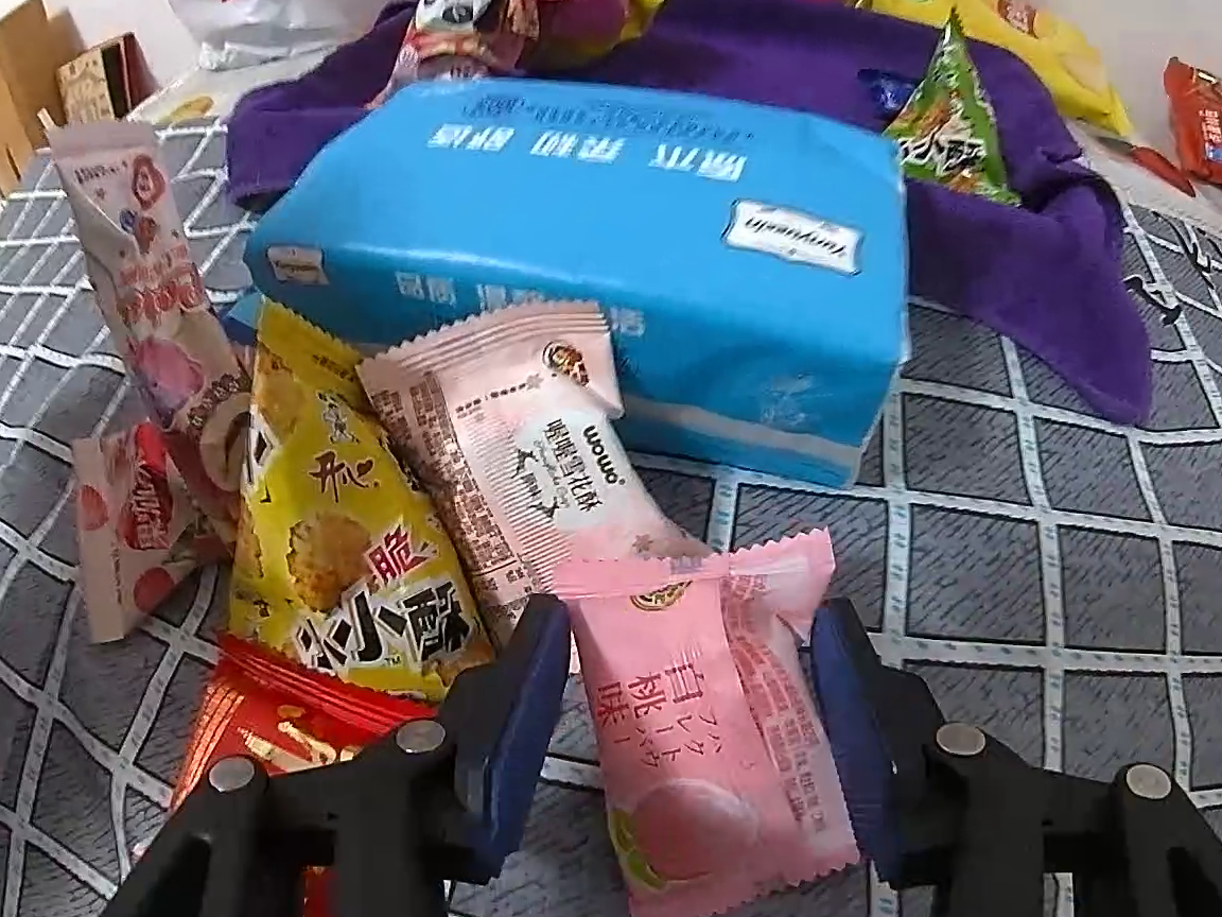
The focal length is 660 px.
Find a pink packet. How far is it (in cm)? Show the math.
Location: (504, 402)
Endpoints: (468, 318), (579, 556)
Size in the image = √((579 − 468)² + (556 − 318)²) = 263 px
Actual size ≈ 5.2 cm
Distance = focal length × actual size ÷ size in the image = 660 × 5.2 ÷ 263 = 13.0 cm
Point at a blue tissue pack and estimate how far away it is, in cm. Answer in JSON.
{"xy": [739, 240], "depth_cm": 12.3}
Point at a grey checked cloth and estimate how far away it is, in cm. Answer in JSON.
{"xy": [1104, 594], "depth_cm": 14.2}
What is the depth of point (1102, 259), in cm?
17.3
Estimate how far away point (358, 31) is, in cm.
33.4
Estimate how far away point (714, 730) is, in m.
0.10
